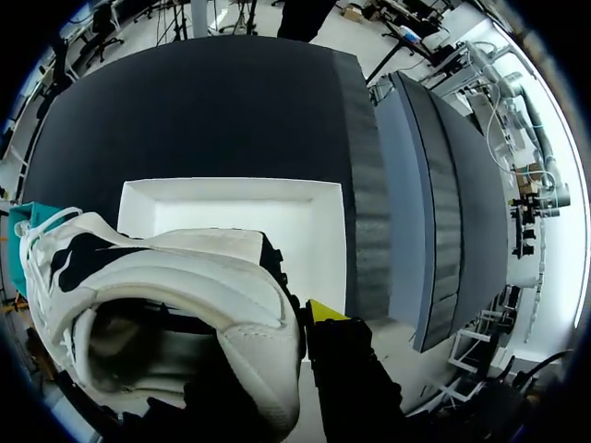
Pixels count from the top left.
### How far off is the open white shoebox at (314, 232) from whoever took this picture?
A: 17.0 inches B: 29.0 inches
A

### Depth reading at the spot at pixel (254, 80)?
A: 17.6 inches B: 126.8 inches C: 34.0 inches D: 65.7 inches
A

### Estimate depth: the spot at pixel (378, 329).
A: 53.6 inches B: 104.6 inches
A

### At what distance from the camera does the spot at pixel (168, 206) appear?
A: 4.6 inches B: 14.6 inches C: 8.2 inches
B

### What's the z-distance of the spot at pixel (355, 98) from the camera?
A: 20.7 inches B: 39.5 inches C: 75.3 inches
A

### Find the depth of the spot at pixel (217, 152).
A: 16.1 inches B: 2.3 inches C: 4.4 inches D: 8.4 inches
A

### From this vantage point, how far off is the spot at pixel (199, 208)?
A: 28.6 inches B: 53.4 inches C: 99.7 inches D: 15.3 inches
D

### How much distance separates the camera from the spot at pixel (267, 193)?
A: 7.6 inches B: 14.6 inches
B

